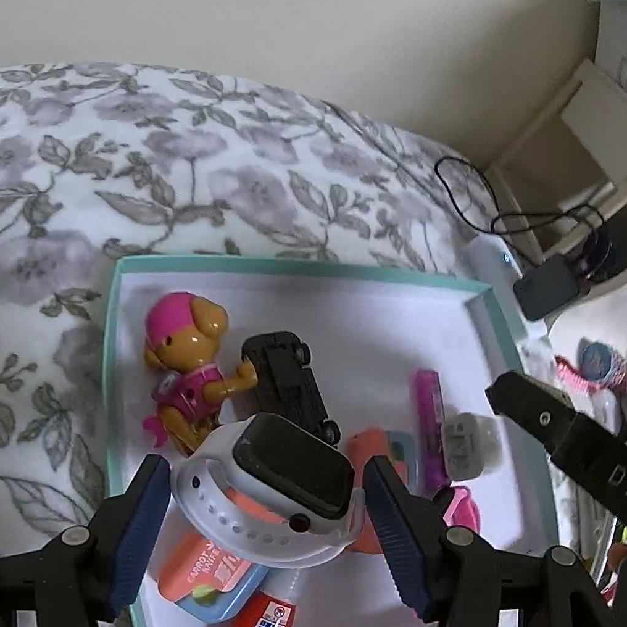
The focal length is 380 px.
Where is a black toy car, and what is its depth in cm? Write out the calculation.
Pixel: (287, 390)
Edges: (258, 405), (316, 382)
Apparent size = sqrt((316 - 258)**2 + (405 - 382)**2) = 62 px
True size ~ 3.2 cm
Depth = focal length * true size / apparent size = 380 * 3.2 / 62 = 19.6 cm
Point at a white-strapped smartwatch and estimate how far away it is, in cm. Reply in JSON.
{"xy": [263, 458], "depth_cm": 10.0}
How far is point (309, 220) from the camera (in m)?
0.278
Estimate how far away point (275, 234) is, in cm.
26.1
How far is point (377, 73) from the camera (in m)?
0.357
